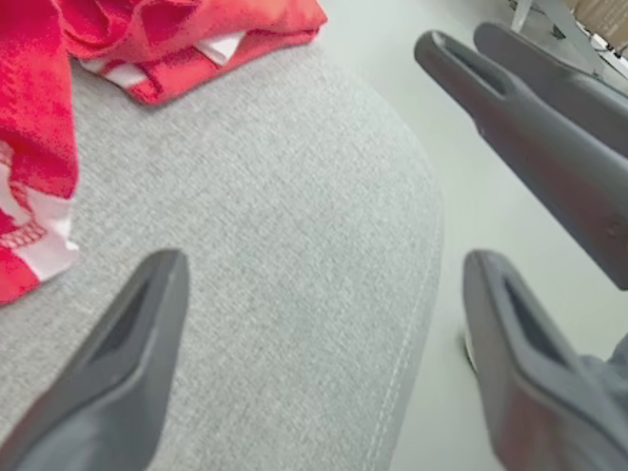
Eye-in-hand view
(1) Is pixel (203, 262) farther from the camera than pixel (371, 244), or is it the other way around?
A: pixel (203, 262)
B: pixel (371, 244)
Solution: B
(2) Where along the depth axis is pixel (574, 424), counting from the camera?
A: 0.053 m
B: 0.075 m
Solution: B
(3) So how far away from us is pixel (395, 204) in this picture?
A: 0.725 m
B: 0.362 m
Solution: B
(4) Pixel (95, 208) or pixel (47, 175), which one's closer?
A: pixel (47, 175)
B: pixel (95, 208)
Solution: A
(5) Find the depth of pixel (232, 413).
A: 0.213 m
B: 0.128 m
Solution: A
